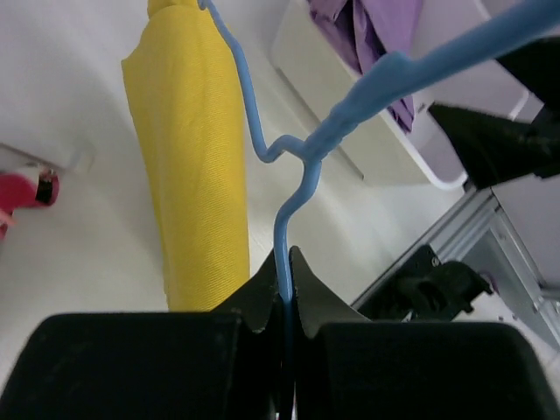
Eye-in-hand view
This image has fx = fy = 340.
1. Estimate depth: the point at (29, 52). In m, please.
0.431 m.
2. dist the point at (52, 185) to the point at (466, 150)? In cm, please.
45.1 cm.
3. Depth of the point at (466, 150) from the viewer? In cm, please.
27.2 cm.
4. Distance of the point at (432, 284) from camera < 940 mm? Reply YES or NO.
YES.
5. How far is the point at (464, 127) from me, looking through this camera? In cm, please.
26.2 cm.
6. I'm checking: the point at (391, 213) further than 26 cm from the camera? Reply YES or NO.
YES.
